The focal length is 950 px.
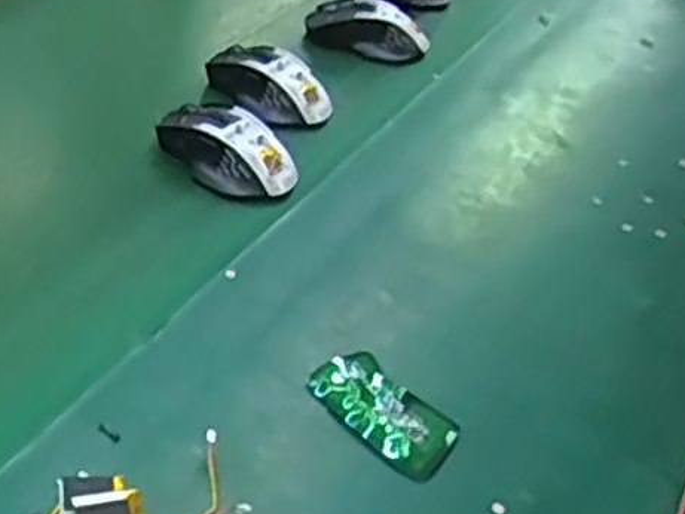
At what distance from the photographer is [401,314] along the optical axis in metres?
0.624

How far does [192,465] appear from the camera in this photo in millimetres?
492

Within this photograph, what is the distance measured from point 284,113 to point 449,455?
0.367 meters

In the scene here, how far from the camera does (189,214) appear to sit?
691mm

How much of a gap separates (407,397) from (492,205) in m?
0.245

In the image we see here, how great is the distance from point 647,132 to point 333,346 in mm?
437

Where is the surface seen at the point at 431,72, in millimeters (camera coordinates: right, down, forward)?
(83, -176, 934)

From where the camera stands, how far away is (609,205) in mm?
782

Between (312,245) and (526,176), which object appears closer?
(312,245)

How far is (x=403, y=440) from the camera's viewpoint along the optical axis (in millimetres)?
529

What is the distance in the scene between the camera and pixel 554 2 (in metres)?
1.084

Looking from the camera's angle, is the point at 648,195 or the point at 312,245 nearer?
the point at 312,245

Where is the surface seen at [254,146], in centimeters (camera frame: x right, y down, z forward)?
(-6.6, -8.3, 71.1)

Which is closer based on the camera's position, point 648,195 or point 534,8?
point 648,195

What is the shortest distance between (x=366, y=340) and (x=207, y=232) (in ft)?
0.507

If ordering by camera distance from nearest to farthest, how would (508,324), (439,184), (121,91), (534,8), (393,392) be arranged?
1. (393,392)
2. (508,324)
3. (439,184)
4. (534,8)
5. (121,91)

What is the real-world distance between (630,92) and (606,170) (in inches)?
6.58

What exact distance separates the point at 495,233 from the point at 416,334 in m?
0.143

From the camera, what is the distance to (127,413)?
507mm

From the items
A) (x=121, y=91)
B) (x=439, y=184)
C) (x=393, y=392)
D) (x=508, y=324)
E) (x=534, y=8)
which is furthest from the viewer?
(x=121, y=91)

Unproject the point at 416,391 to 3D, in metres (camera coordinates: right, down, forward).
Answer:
(0.042, 0.078, 0.564)

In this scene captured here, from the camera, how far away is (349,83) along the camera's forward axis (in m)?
0.896

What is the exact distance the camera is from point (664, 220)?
78.6 centimetres
